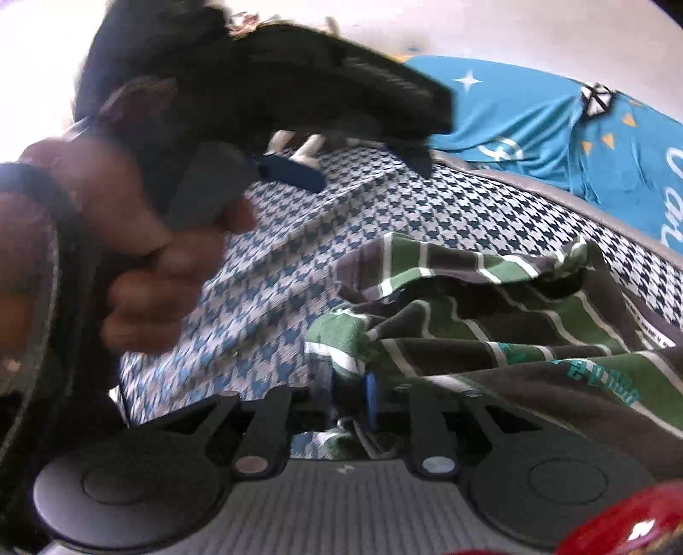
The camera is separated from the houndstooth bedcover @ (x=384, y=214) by 0.350 meters.
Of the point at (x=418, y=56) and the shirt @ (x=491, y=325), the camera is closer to the shirt @ (x=491, y=325).
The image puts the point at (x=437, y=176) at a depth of 0.401 meters.
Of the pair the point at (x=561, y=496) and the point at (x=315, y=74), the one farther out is the point at (x=315, y=74).
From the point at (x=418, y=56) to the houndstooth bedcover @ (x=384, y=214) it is 0.347 meters.
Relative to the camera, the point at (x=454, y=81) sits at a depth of 0.392 meters.
